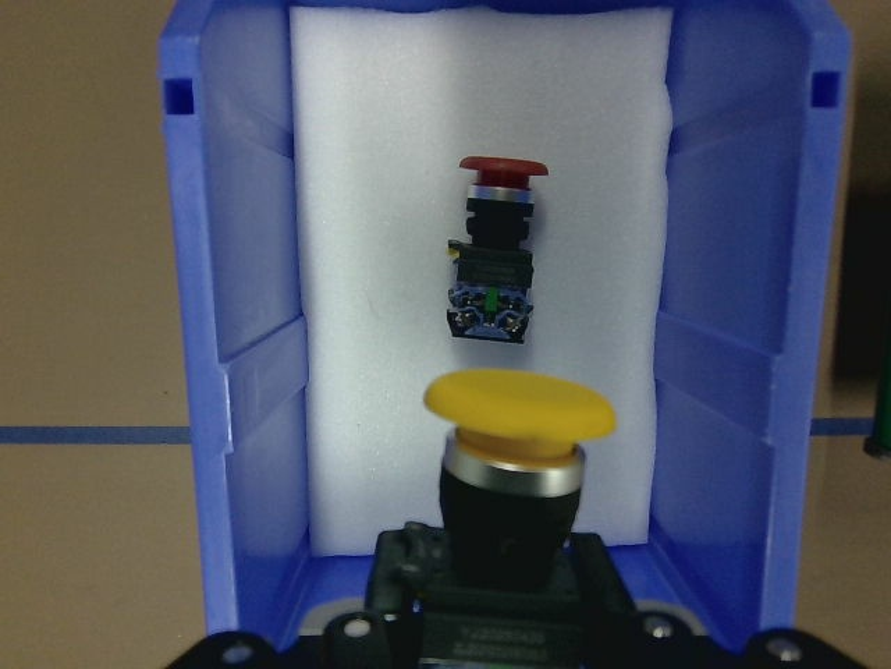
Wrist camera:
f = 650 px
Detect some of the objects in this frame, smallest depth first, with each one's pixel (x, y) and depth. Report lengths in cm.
1. blue plastic bin: [758, 88], 21.7 cm
2. white foam sheet: [387, 105], 29.2 cm

